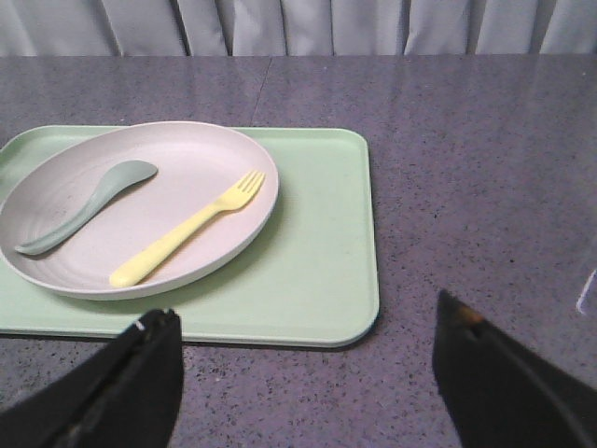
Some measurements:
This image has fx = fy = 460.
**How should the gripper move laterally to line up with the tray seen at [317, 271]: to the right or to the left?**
right

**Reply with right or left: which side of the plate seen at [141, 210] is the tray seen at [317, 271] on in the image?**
right

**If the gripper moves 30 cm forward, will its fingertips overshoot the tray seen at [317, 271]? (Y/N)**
Y

